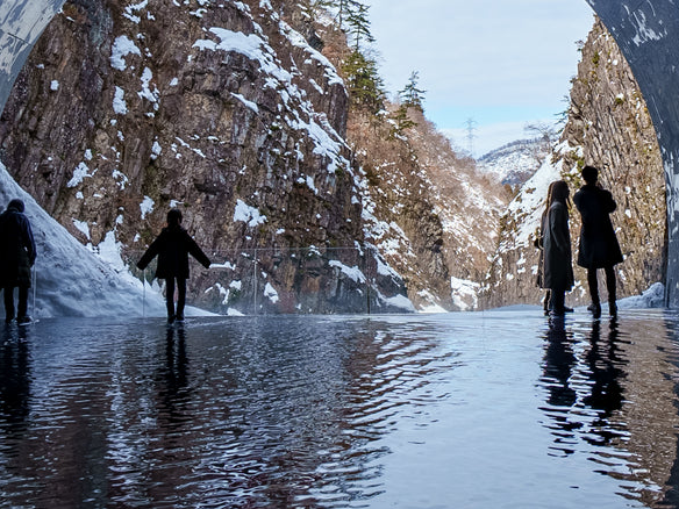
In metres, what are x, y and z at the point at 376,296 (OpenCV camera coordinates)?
(0.66, 0.76, 21.16)

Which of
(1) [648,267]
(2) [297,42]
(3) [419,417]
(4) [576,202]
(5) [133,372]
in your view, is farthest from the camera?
(2) [297,42]

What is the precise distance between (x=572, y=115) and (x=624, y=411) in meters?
35.4

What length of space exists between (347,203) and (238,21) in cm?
987

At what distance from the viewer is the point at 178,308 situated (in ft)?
53.8

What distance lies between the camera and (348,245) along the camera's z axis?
176ft

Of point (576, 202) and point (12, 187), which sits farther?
point (12, 187)

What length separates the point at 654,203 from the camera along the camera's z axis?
96.2 ft

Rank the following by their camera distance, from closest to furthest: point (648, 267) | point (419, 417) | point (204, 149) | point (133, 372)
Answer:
point (419, 417)
point (133, 372)
point (648, 267)
point (204, 149)

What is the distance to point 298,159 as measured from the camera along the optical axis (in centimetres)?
5203

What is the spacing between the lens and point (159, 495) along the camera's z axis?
4.27 meters

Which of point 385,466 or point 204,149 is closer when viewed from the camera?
point 385,466

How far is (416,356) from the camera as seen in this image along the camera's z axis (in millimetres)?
9931

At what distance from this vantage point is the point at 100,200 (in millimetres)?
43528

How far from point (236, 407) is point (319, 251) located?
14.2m

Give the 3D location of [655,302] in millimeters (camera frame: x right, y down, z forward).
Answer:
(5089, 779, 19134)

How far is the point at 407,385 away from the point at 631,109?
25.9 meters

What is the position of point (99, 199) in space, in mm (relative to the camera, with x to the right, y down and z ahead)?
(-8936, -2055, 43496)

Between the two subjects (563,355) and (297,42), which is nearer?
(563,355)

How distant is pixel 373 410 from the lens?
6505mm

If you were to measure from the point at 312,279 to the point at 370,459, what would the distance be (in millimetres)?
15795

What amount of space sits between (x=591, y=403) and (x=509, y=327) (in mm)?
7105

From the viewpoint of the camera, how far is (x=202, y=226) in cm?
4851
